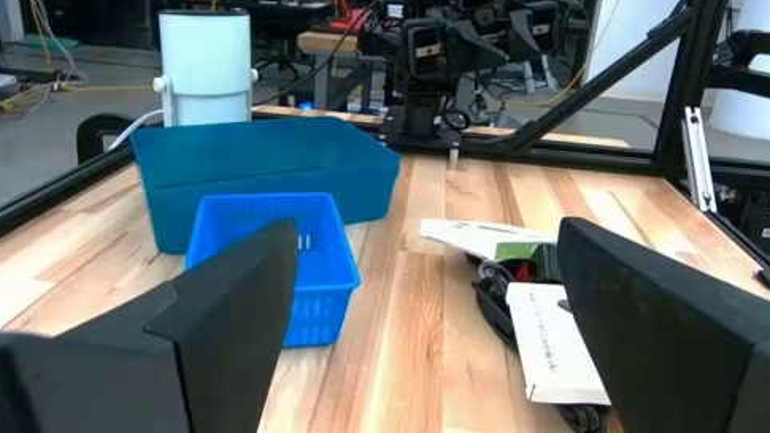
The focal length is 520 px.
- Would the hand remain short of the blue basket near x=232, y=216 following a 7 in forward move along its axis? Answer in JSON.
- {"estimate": true}
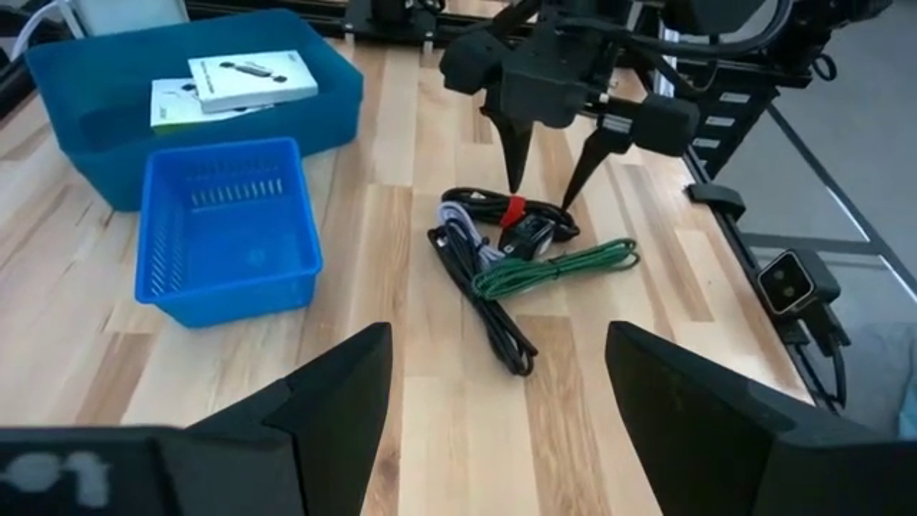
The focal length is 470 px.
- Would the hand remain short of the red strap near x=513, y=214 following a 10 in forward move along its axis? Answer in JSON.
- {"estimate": true}
